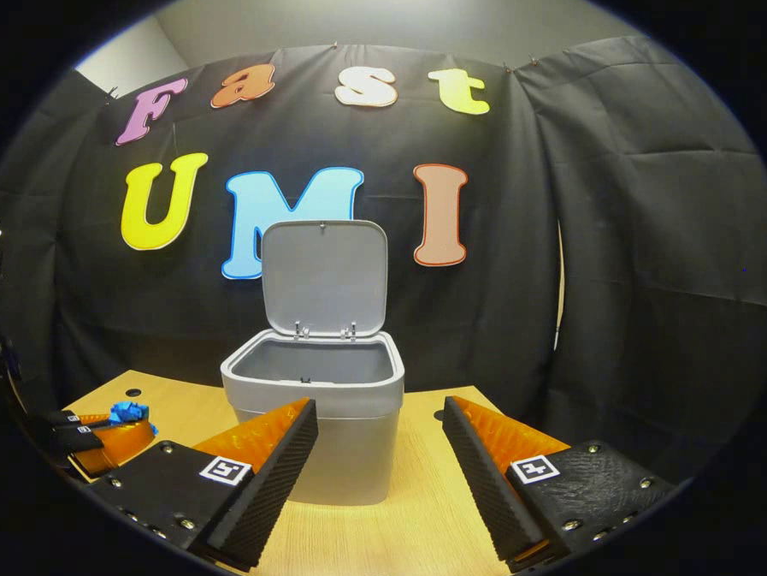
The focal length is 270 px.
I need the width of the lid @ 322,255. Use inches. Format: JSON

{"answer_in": 7.3}

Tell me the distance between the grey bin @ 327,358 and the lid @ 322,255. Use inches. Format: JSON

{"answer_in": 7.2}

